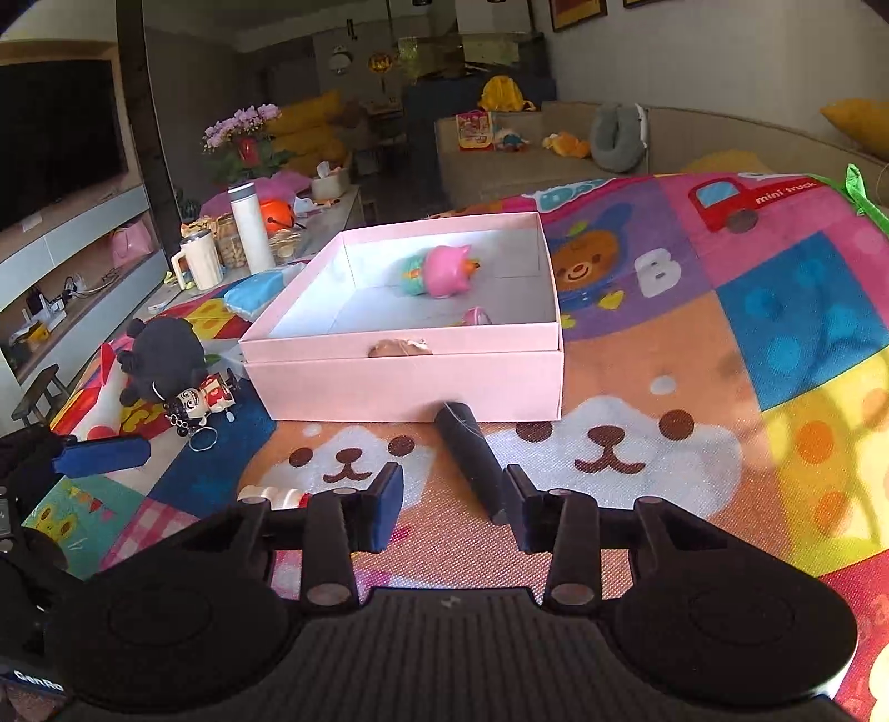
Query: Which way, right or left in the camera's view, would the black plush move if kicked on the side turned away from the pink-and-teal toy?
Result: Right
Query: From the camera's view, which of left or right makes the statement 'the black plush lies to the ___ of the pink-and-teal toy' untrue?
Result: Right
